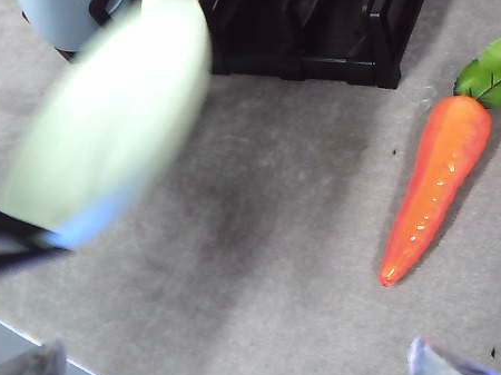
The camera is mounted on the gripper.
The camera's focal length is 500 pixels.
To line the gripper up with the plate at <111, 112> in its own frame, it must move 1.5 inches up.
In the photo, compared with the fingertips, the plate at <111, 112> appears higher.
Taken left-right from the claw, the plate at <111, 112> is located 3.6 inches left.
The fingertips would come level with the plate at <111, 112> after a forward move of 9.9 inches.
